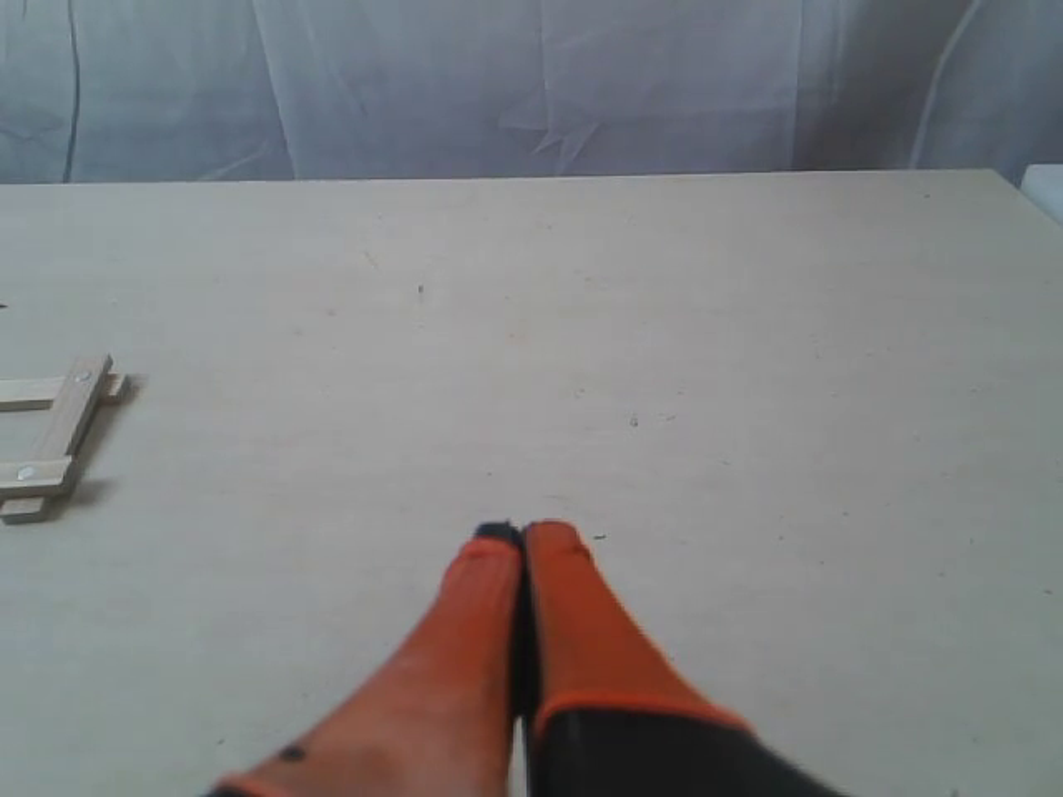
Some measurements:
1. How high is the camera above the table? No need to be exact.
The camera is at 266 millimetres.
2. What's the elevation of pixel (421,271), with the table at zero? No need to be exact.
It's 0 millimetres up.
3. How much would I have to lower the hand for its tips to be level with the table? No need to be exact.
The drop is 170 millimetres.
